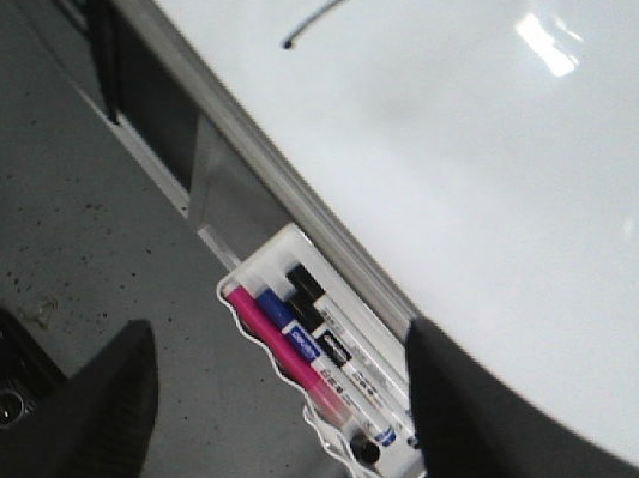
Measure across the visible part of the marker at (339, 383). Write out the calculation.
Real span ≈ 14.1 cm
Endpoints: (262, 292), (390, 443)
Span in pixels = √((390 - 262)² + (443 - 292)²) = 198 px
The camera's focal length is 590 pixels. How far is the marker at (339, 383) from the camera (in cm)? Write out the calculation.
Distance = focal length × real span / span in pixels = 590 × 14.1 / 198 = 42.0 cm
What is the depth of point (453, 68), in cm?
25.1
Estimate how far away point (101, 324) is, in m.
1.033
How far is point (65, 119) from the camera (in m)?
1.140
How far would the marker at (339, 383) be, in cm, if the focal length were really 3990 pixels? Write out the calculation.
Distance = focal length × real span / span in pixels = 3990 × 14.1 / 198 = 284.1 cm
